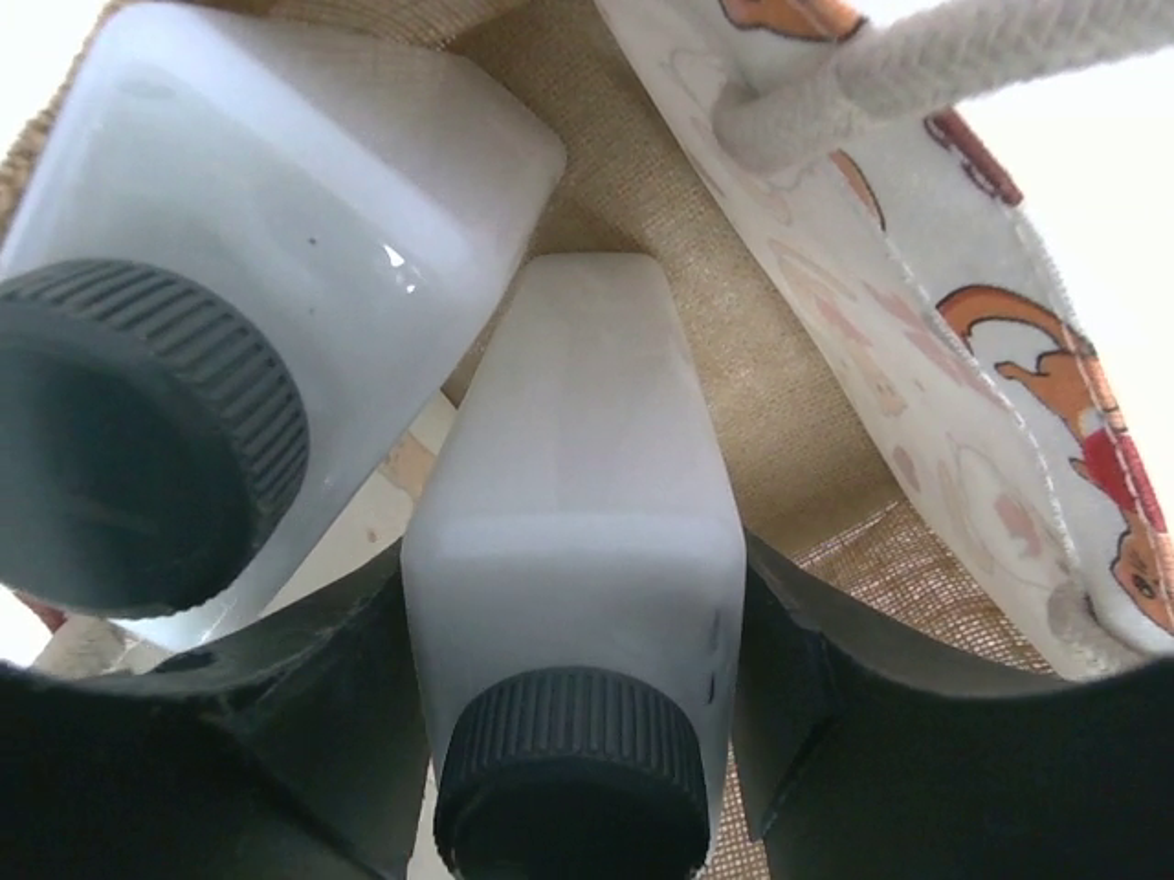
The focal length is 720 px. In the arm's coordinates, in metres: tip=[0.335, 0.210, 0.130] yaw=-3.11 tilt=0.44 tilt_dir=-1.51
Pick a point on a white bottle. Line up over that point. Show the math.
White bottle: pixel (576, 550)
Spot straight below the gripper: (582, 529)
Offset right in the picture ~ 0.001 m
Offset up in the picture ~ 0.030 m, ignoring height (the point only appears below the landing spot because of the viewpoint)
Picture right, in the arm's axes = (cos(yaw), sin(yaw)) = (cos(-3.11), sin(-3.11)) = (-1.000, -0.032)
Picture up, in the arm's axes = (-sin(yaw), cos(yaw)) = (0.032, -1.000)
Move = offset right * picture right + offset up * picture up = 0.001 * (-1.000, -0.032) + 0.030 * (0.032, -1.000) = (0.000, -0.030) m
Target = tip + move = (0.335, 0.210) + (0.000, -0.030) = (0.335, 0.180) m
Distance to move = sqrt(0.000**2 + (-0.030)**2) = 0.030 m
Lined up before the move (within 0.02 m)? 0.030 >= 0.02, so no
